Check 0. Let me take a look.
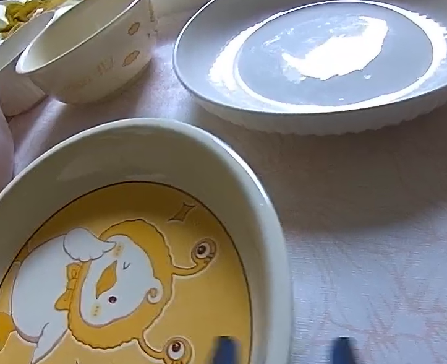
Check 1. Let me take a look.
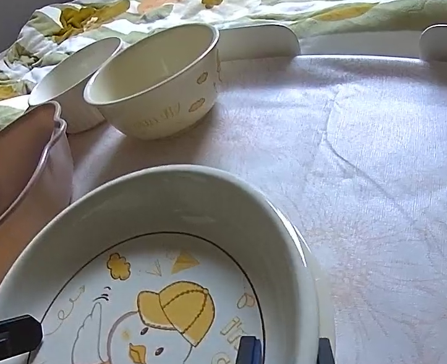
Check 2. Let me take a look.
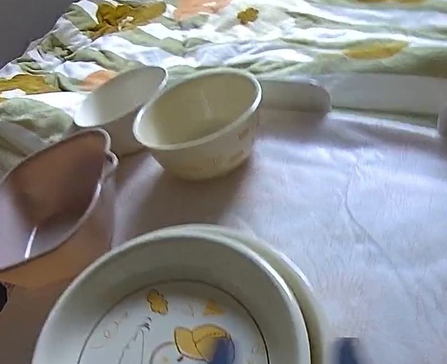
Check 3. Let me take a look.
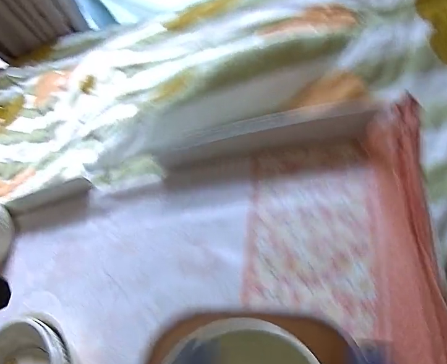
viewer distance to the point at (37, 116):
120.2 centimeters
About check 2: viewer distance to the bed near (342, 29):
86.7 centimeters
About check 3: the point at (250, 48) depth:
70.5 centimeters
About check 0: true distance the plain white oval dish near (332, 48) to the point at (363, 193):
11.0 centimeters
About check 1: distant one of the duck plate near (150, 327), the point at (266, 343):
the duck plate near (150, 327)
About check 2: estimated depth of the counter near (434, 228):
23.6 centimeters
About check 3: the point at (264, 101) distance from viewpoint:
71.1 centimeters
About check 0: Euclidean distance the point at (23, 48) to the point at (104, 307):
32.1 centimeters
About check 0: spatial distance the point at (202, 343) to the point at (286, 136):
10.4 centimeters
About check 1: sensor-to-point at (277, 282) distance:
13.3 centimeters
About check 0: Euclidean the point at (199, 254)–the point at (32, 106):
26.3 centimeters
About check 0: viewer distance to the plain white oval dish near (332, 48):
21.6 centimeters
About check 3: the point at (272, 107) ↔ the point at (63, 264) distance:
46.7 centimeters
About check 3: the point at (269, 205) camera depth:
34.2 centimeters
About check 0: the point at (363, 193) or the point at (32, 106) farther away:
the point at (32, 106)
